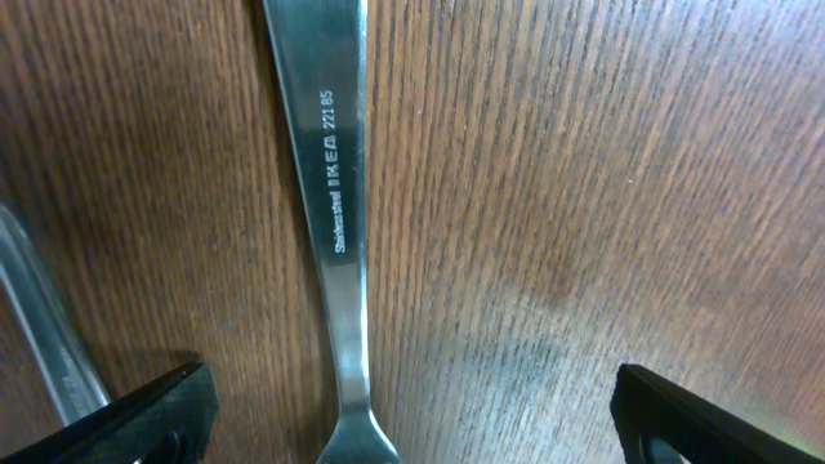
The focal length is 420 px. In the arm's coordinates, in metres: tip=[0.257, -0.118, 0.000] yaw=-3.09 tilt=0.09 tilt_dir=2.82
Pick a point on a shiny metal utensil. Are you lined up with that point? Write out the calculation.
Shiny metal utensil: pixel (316, 27)
Going straight down, the gripper lands at: (404, 346)
Error right in the picture ≈ -0.014 m
Error up in the picture ≈ 0.073 m
Picture right, in the arm's axes = (cos(yaw), sin(yaw)) = (cos(-3.09), sin(-3.09)) = (-0.999, -0.052)
Picture up, in the arm's axes = (-sin(yaw), cos(yaw)) = (0.052, -0.999)
Move = error right * picture right + error up * picture up = -0.014 * (-0.999, -0.052) + 0.073 * (0.052, -0.999) = (0.018, -0.072) m
Goal = tip + move = (0.257, -0.118) + (0.018, -0.072) = (0.275, -0.190) m
Distance to move = sqrt(0.018^2 + (-0.072)^2) = 0.074 m
Lined up (within 0.02 m)? 0.074 >= 0.02, so no
